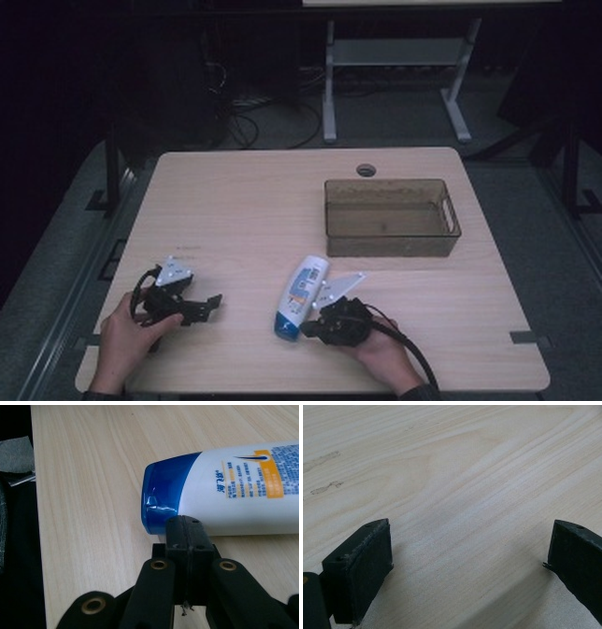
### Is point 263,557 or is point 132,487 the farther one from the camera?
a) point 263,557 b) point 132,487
b

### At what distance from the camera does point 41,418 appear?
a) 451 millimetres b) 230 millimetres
b

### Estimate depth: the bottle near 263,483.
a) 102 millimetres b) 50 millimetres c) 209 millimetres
a

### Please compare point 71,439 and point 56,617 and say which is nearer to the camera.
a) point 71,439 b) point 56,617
b

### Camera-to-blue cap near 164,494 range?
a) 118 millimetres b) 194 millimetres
a

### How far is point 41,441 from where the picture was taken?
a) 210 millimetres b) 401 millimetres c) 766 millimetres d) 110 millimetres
a

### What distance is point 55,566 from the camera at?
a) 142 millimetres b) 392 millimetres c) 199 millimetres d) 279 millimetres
a

